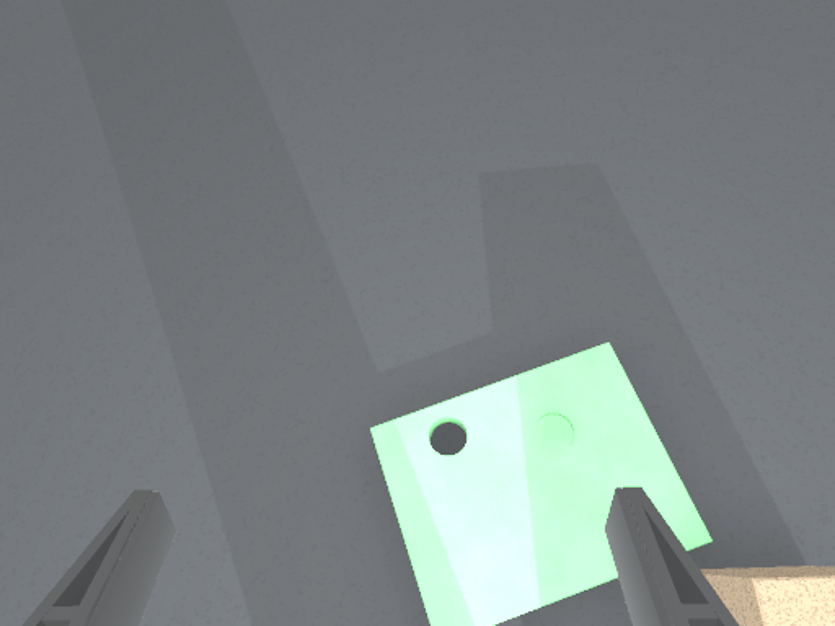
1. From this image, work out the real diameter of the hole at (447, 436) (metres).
around 0.02 m
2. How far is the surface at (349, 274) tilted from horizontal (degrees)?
around 0°
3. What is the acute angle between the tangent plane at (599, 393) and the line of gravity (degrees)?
around 90°
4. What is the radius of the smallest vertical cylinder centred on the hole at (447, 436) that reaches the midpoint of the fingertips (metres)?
around 0.05 m
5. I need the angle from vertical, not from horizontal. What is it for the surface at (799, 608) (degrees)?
around 90°
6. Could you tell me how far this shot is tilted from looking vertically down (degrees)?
around 24°
